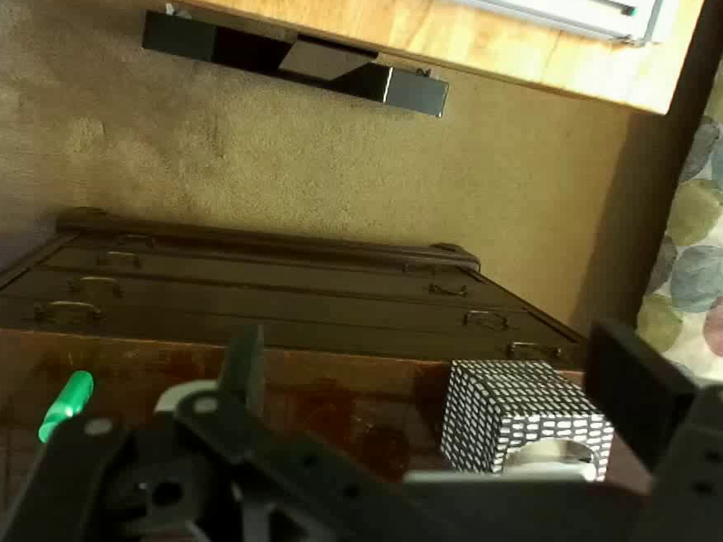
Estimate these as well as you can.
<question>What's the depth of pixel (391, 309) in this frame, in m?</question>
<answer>The depth is 0.899 metres.</answer>
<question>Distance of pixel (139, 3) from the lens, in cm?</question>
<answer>125.2 centimetres.</answer>
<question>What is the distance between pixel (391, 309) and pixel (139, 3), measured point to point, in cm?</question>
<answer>Looks like 88.6 centimetres.</answer>
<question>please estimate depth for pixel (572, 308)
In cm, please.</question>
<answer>Approximately 163.3 centimetres.</answer>
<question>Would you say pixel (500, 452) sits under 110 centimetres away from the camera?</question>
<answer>yes</answer>
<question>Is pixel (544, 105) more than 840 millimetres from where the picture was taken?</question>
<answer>yes</answer>
